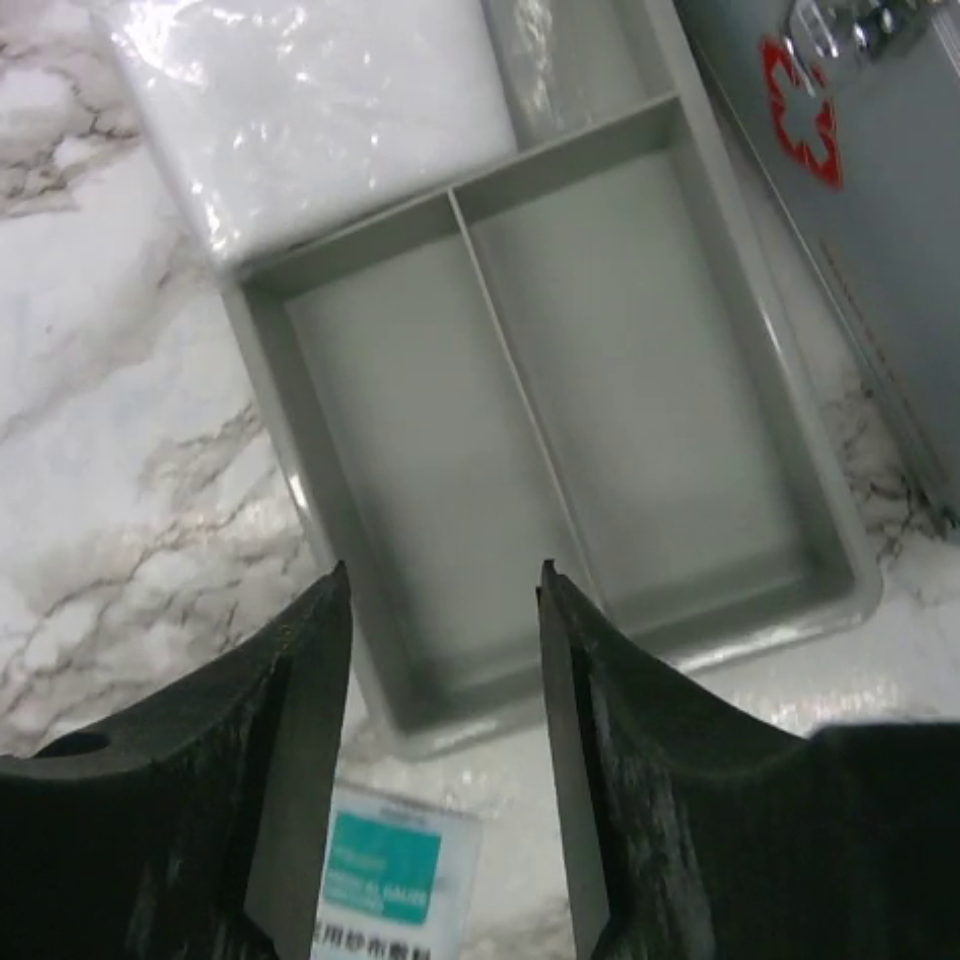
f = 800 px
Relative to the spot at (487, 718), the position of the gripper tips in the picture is higher.
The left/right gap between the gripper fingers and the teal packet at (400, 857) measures 0.02 metres left.
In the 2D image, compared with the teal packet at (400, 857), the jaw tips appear higher.
